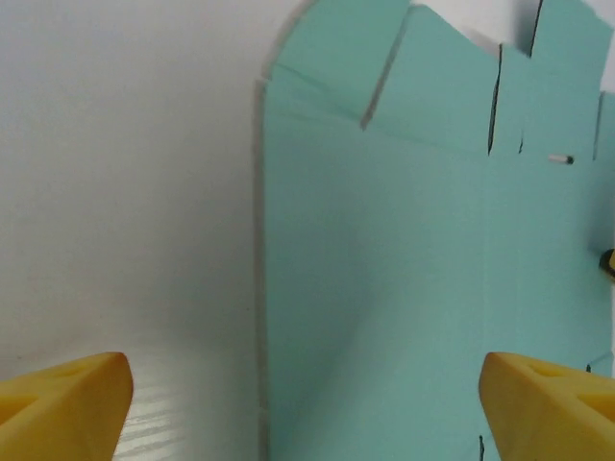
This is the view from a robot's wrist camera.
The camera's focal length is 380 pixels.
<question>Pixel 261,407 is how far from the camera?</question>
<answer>Maybe 13.2 centimetres.</answer>
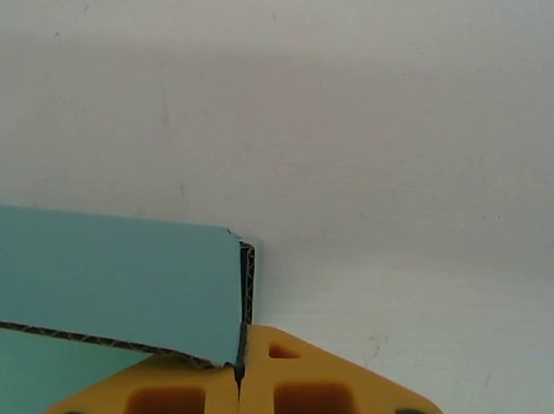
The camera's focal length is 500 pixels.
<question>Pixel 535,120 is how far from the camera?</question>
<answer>Maybe 20.4 centimetres.</answer>
